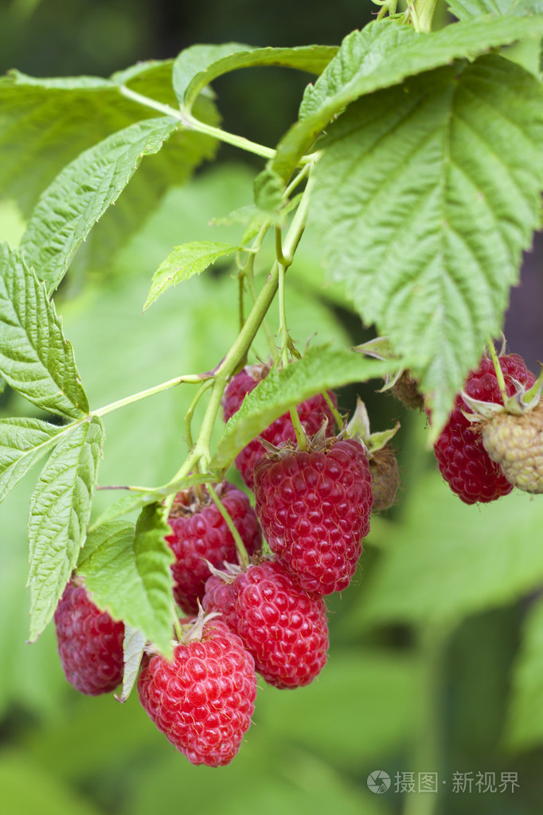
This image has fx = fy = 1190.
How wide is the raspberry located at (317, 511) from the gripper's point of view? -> 2 cm
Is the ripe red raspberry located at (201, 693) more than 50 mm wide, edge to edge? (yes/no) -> no
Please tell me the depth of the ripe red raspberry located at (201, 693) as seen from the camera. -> 20 cm
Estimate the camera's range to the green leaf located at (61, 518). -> 19 cm
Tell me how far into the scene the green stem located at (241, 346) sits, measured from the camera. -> 20 cm
